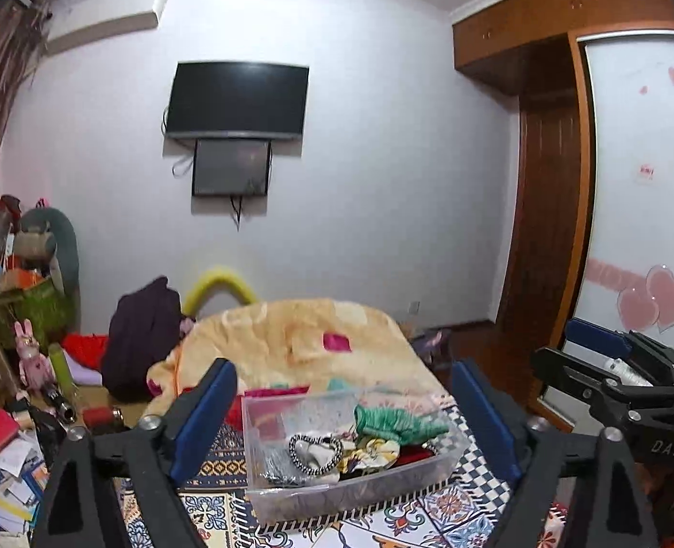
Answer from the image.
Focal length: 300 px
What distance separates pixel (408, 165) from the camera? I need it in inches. roughly 69 inches
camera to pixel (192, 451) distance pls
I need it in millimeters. roughly 73 millimeters
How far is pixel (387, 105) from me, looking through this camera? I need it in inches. roughly 63 inches
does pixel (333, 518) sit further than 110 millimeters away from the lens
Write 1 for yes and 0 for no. 1
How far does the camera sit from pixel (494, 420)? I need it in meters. roughly 0.08 meters
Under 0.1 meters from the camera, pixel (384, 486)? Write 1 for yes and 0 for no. 0
